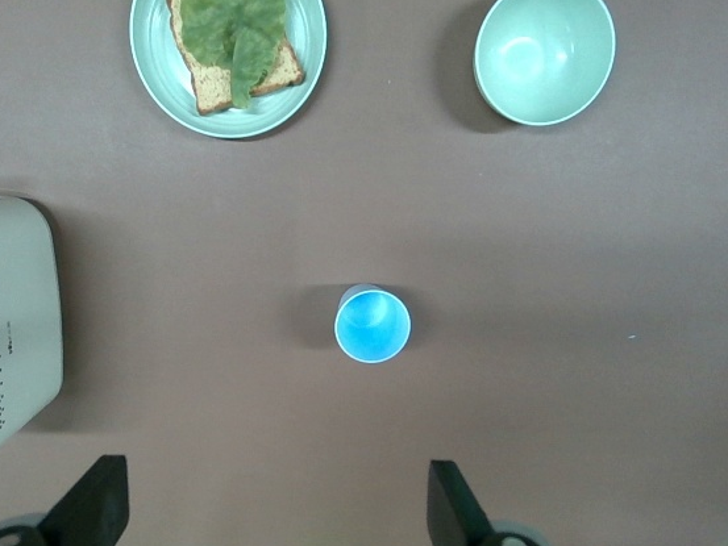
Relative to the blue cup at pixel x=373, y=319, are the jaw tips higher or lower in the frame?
lower
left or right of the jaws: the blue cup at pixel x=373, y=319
right
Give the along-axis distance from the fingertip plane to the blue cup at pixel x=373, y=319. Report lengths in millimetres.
~425 mm
